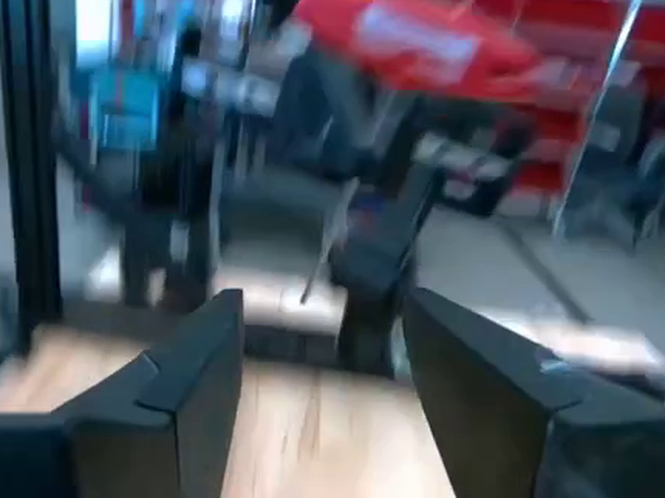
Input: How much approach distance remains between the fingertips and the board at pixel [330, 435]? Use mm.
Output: Approximately 267 millimeters
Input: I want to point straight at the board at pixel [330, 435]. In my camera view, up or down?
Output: Down
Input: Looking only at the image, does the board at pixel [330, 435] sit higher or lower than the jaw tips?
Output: Lower
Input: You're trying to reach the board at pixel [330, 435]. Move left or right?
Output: Right
